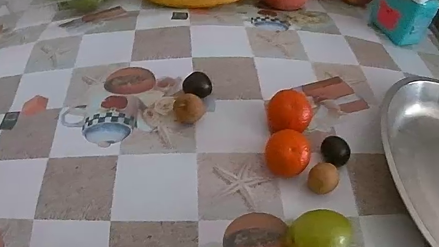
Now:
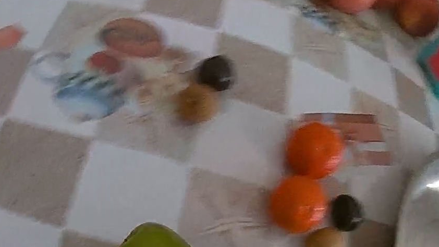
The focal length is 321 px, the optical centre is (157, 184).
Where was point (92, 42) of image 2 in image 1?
[101, 92]
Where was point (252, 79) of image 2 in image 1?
[228, 82]
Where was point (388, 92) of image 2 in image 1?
[347, 56]
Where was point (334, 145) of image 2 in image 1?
[302, 100]
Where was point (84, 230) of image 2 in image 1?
[126, 218]
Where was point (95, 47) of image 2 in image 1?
[104, 95]
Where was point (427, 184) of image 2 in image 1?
[405, 111]
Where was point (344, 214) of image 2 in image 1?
[333, 151]
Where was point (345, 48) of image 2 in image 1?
[299, 36]
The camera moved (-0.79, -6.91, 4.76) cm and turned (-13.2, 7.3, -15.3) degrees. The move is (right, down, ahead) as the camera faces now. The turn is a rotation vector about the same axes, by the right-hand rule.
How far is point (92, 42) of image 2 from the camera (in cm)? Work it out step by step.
Match in image 1: (101, 92)
Lens distortion: too large to triangulate
Estimated depth: about 23.0 cm
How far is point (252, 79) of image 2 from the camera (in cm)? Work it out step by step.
Match in image 1: (228, 82)
Lens distortion: too large to triangulate
Estimated depth: about 23.6 cm
